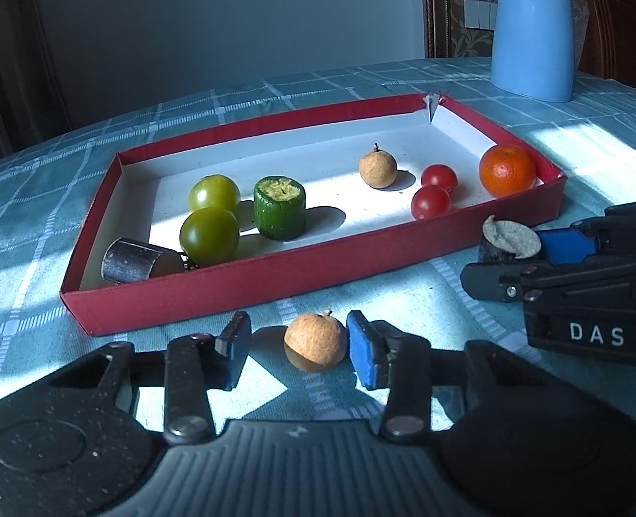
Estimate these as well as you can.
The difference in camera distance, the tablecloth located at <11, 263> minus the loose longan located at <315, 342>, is 82 mm.
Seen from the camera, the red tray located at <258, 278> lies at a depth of 173 mm.
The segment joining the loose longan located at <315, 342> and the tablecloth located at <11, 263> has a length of 262 mm.
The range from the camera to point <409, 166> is 292 mm.
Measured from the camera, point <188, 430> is 62 mm away.
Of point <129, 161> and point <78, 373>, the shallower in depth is point <78, 373>.
